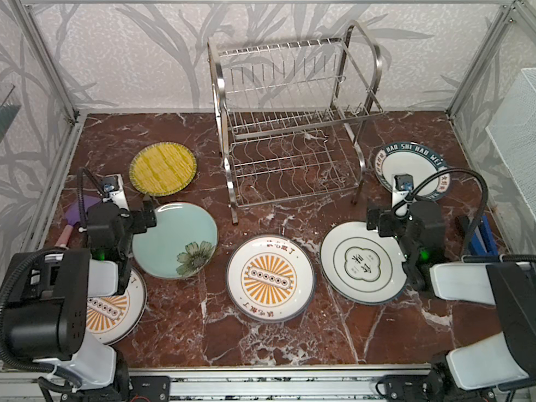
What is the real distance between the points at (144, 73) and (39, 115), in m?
0.309
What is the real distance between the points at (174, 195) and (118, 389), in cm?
46.1
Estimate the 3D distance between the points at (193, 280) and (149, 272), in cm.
10.0
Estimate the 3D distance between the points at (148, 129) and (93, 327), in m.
0.565
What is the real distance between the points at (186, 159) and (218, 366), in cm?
52.1
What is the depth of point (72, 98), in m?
1.236
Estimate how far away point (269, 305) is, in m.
0.859
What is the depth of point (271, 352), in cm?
81.0
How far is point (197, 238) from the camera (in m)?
0.946
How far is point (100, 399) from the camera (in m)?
0.688
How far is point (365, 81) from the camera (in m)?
0.842
